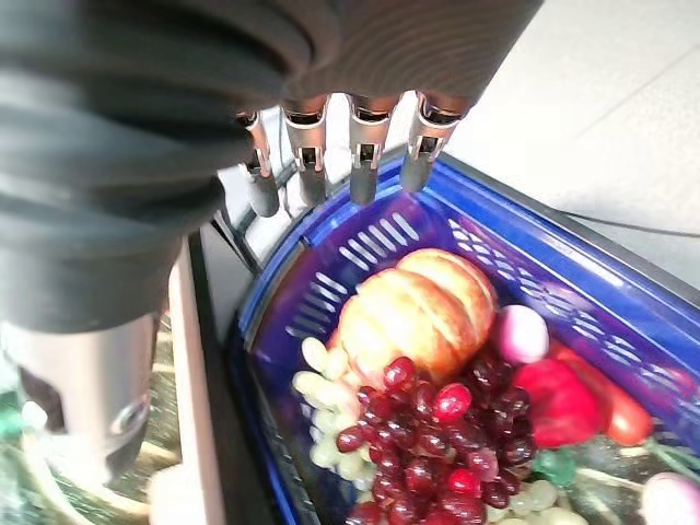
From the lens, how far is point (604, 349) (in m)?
0.298

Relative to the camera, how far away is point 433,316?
1.017ft

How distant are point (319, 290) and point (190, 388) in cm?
18.7

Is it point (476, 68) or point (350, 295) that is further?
point (350, 295)

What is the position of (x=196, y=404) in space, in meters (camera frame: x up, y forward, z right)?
(-0.090, 0.243, -0.096)

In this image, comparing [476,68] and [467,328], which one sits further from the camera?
[467,328]

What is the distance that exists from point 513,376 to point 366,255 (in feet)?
0.633

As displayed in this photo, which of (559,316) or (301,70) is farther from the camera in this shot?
(559,316)

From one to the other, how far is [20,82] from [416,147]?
129 mm

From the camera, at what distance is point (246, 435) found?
290mm

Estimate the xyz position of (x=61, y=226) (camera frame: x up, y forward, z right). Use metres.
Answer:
(0.007, 0.046, -0.036)

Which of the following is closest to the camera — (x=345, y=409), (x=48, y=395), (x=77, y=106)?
(x=77, y=106)

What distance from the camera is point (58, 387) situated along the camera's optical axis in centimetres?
6.2

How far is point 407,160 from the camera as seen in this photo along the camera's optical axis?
15.4 cm

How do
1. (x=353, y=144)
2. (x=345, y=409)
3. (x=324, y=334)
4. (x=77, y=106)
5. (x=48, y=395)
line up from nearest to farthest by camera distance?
(x=77, y=106) < (x=48, y=395) < (x=353, y=144) < (x=345, y=409) < (x=324, y=334)

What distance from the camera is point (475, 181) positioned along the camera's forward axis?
306mm

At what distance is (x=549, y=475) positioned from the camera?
0.309 m

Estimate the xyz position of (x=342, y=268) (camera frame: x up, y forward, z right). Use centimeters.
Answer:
(1.0, 40.5, 1.1)

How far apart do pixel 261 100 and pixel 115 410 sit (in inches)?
2.66

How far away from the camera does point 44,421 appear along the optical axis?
66 millimetres

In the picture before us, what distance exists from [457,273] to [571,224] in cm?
10.7

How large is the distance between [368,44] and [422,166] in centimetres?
9.5

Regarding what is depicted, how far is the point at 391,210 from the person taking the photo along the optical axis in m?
0.383
